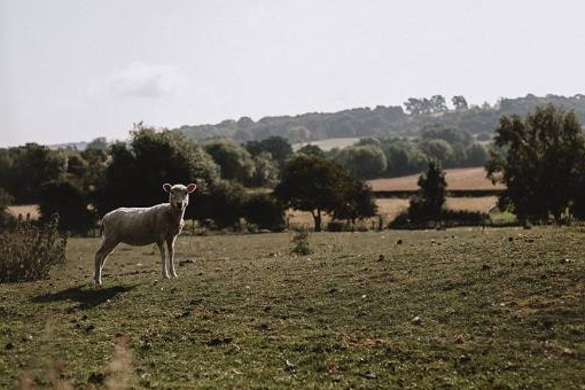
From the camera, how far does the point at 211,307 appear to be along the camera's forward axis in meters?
15.7

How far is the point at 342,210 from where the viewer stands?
74.6 m

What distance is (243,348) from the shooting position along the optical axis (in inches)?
501

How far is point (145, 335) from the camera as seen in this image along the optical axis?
13490 mm

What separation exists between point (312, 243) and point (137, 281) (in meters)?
20.9

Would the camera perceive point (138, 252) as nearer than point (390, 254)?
No

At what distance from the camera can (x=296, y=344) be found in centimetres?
1276

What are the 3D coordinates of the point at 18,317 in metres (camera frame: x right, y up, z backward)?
(-7.16, -3.20, -15.09)

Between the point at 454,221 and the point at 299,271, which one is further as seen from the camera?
the point at 454,221

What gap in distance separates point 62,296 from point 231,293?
5202 millimetres

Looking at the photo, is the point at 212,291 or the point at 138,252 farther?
the point at 138,252

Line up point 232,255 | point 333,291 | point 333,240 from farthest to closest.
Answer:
point 333,240 → point 232,255 → point 333,291

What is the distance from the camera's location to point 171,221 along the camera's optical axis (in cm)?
2091

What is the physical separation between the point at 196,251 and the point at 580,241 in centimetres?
2420

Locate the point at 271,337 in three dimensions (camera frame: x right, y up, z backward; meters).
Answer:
(-0.48, -3.24, -13.25)

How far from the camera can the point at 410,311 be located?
14.5 meters

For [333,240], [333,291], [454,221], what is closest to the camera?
[333,291]

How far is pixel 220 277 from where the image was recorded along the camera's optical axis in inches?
772

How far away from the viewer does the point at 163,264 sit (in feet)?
67.1

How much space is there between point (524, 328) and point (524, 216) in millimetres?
59774

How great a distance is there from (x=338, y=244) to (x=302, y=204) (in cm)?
3629

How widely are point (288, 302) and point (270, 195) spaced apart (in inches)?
2368

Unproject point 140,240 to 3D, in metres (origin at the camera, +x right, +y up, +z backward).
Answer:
(-5.51, -1.64, -21.10)
